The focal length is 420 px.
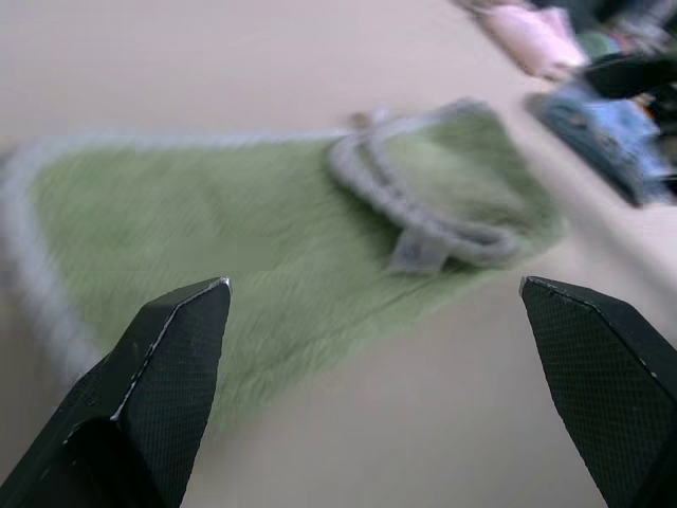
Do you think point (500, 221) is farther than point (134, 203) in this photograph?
Yes

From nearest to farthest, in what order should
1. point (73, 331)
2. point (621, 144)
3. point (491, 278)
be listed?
point (73, 331) < point (491, 278) < point (621, 144)

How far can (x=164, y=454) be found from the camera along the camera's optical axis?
0.07 m

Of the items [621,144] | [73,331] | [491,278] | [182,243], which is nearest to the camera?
[73,331]

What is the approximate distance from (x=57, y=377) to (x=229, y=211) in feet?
0.28

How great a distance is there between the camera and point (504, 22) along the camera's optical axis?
0.60 meters

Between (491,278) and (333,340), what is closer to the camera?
(333,340)

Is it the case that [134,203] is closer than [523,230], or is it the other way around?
[134,203]

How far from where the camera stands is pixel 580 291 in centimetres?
8.3

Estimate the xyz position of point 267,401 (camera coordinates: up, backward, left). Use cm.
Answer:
(-4.6, -13.1, 2.2)

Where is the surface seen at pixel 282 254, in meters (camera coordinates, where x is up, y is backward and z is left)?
(0.001, -0.170, 0.023)

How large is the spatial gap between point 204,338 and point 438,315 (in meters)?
0.13

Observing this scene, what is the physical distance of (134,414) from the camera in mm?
59

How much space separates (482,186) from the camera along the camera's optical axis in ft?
0.87

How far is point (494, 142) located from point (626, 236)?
197mm

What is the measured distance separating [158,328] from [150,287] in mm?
76

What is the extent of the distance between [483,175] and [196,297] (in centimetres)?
23.9

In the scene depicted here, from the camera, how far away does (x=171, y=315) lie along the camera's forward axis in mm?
71

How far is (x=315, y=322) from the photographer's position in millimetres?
158

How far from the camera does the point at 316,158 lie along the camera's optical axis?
221mm

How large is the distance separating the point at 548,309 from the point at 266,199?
0.13m

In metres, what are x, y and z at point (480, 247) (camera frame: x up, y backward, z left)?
(0.005, -0.205, -0.070)

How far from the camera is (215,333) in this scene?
91mm
